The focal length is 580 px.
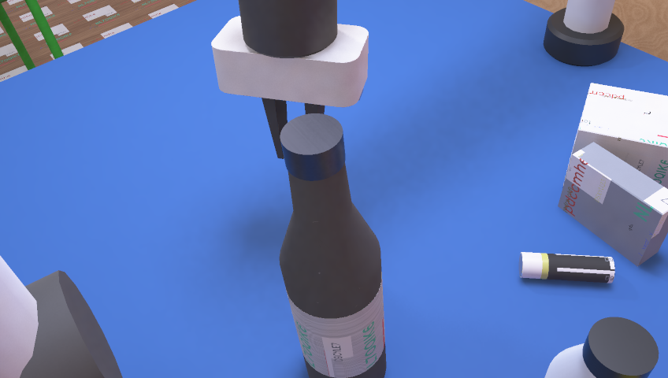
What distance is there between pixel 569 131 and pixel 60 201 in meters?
0.528

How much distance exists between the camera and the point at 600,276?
18.02 inches

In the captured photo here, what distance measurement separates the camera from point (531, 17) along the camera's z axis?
0.754m

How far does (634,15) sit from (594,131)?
17.92 inches

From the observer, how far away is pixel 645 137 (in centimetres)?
47.8

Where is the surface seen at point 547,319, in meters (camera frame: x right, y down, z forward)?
(0.167, 0.102, 0.452)

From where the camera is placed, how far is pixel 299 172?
274 mm

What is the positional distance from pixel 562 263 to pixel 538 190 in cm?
10.2

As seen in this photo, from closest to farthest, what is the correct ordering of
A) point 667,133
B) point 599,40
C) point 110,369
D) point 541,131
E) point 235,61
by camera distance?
point 110,369, point 235,61, point 667,133, point 541,131, point 599,40

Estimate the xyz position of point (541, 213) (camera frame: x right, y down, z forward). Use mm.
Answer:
(188, 23, 525)

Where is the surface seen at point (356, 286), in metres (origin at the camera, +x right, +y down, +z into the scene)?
(0.012, 0.054, 0.322)

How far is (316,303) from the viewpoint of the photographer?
32.8cm

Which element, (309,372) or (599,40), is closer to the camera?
(309,372)

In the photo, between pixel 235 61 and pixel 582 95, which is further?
pixel 582 95

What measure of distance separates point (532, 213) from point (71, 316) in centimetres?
39.8

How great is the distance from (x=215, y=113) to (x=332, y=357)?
1.257 ft

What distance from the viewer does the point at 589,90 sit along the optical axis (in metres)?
0.526

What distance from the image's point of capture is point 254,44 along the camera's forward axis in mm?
384

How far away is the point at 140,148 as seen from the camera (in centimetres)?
64.0

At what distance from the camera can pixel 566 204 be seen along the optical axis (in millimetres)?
517

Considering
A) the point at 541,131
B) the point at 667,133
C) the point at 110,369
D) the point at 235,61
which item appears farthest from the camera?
the point at 541,131

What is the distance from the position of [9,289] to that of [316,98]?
8.80 inches

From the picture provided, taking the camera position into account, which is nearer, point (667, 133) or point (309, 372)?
point (309, 372)
